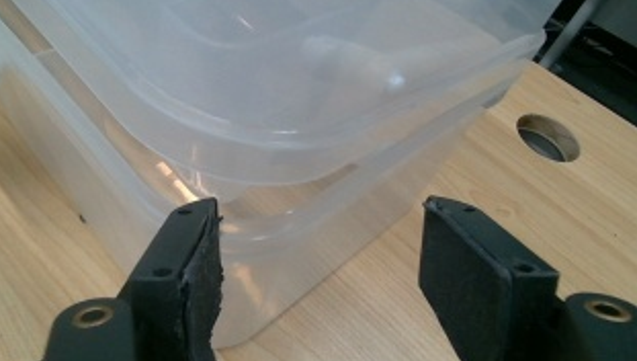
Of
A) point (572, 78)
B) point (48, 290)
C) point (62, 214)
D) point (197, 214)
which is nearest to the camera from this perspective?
point (197, 214)

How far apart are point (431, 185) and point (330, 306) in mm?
112

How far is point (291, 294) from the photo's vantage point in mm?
201

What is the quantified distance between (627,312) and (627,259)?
265mm

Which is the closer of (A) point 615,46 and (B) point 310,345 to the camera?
(B) point 310,345

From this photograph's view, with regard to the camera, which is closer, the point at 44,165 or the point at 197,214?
the point at 197,214

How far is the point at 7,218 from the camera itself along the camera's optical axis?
0.679ft

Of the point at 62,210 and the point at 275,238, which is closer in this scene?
the point at 275,238

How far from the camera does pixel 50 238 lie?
0.206 m

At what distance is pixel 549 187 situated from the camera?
0.314m

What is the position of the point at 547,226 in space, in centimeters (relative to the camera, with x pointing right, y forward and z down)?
(14.3, 28.9, 2.9)

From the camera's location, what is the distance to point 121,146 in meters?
0.248

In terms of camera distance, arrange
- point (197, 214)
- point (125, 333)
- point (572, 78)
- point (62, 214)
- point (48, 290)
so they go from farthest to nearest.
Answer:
point (572, 78), point (62, 214), point (48, 290), point (197, 214), point (125, 333)

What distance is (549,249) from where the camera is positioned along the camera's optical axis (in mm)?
277

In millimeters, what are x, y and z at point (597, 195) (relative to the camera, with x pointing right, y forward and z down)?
(190, 319, 11)

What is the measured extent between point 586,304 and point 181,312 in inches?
2.43

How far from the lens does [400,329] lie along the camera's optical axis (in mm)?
219

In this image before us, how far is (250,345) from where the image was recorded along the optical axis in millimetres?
196

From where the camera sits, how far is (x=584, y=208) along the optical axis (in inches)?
12.11

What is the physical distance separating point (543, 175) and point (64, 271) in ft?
0.997

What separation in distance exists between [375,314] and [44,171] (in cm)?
19.0

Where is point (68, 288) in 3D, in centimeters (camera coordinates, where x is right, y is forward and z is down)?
(-11.4, 19.3, 4.9)

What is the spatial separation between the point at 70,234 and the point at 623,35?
5.373ft
